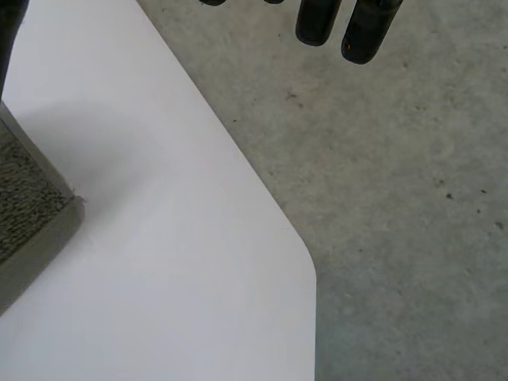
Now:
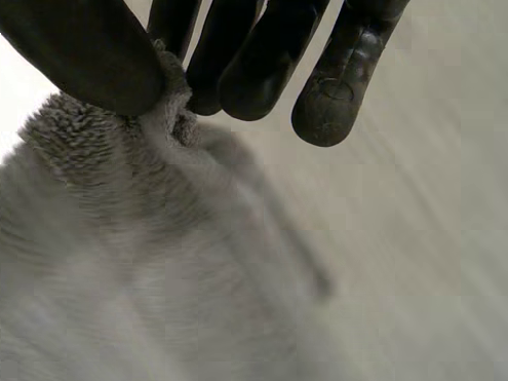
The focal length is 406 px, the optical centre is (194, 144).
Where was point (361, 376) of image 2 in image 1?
[354, 189]
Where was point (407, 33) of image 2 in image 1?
out of view
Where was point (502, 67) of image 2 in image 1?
out of view
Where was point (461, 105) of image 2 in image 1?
out of view
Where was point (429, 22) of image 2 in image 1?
out of view
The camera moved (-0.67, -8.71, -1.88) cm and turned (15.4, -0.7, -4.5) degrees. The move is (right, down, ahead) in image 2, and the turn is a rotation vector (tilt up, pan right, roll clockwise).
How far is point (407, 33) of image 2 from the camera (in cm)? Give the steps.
In image 1: out of view, so can't triangulate
Estimated depth ~ 52.0 cm
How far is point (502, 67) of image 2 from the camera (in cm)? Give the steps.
In image 1: out of view, so can't triangulate
Estimated depth ~ 48.9 cm
